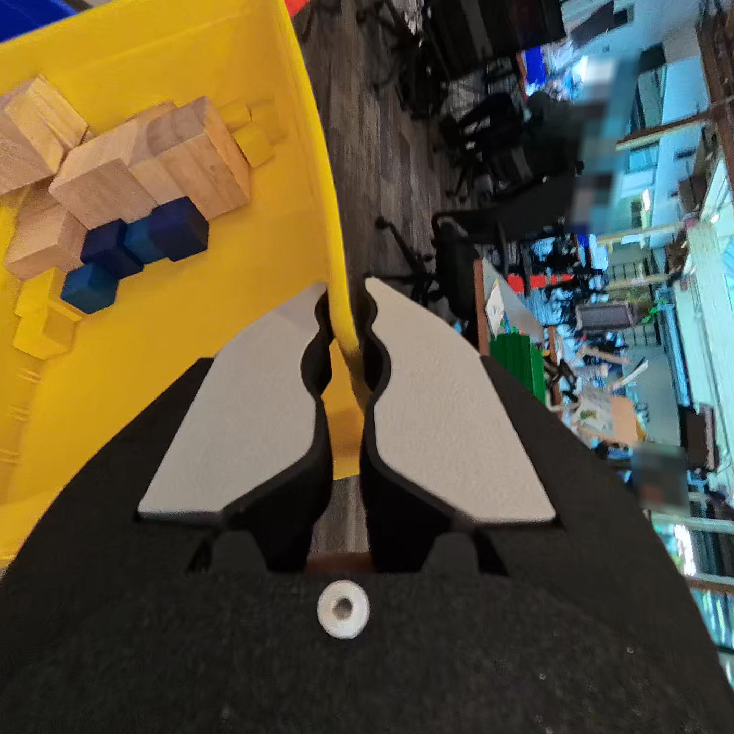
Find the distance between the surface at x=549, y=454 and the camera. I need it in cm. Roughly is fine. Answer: About 8 cm
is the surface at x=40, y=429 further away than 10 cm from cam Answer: Yes
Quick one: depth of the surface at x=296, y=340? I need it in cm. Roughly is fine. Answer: About 10 cm
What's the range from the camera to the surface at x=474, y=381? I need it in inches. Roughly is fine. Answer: About 4 in
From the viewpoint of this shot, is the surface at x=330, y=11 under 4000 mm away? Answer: Yes
